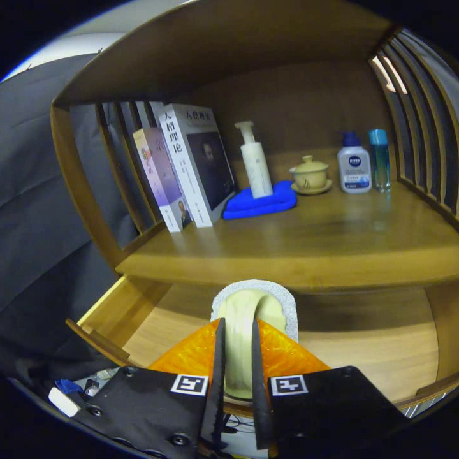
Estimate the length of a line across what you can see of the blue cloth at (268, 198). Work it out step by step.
Actual span: about 13.3 cm
Edges: (225, 208), (294, 193)
Span in the image = sqrt((294 - 225)^2 + (208 - 193)^2) = 71 px
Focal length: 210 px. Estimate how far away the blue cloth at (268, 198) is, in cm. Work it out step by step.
Distance from the camera = focal length * actual span / span in the image = 210 * 13.3 / 71 = 39.3 cm
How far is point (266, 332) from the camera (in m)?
0.113
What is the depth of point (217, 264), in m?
0.266
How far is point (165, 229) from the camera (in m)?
0.432
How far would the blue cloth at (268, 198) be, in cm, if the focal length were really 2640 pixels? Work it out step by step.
Distance from the camera = focal length * actual span / span in the image = 2640 * 13.3 / 71 = 494.5 cm
